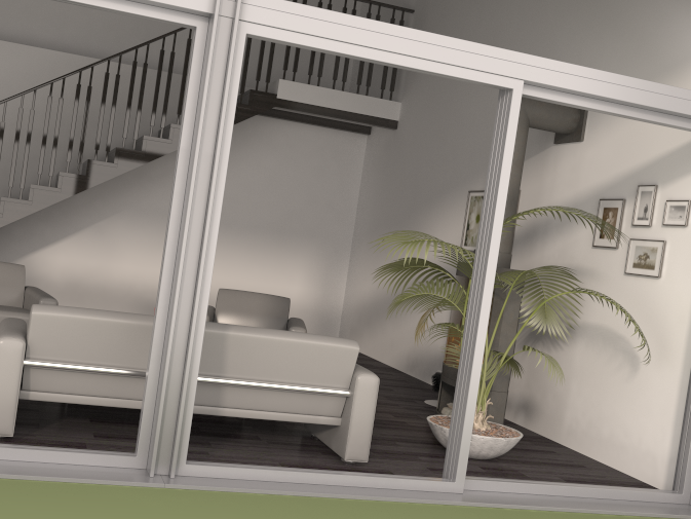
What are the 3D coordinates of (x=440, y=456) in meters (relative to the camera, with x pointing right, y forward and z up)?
(0.60, 5.78, -1.24)

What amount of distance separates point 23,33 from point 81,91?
145 cm

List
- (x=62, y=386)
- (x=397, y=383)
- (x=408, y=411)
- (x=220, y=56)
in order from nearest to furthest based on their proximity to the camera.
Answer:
(x=220, y=56) → (x=62, y=386) → (x=408, y=411) → (x=397, y=383)

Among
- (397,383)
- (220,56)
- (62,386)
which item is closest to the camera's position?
(220,56)

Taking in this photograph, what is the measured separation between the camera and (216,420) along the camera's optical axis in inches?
229

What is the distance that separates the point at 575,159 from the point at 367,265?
4295 millimetres

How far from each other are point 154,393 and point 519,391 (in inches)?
155

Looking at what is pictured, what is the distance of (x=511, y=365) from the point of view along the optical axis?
20.8 ft

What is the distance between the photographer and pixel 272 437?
559 cm

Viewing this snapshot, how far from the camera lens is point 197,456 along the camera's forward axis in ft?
15.9

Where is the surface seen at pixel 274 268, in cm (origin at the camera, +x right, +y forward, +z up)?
(-89, 1141, -12)

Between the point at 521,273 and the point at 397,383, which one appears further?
the point at 397,383

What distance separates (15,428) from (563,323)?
162 inches

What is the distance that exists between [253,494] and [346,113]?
6881mm

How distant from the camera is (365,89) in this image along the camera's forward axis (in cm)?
1203

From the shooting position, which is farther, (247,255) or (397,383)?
(247,255)

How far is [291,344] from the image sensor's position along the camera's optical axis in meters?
5.00

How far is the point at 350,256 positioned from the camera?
11.7 metres

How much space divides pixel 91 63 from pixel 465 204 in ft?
15.7

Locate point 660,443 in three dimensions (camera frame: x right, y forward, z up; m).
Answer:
(1.99, 5.87, -1.16)

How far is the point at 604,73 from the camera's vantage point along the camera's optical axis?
196 inches

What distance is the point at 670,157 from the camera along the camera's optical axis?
6140 mm

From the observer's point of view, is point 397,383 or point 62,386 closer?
point 62,386
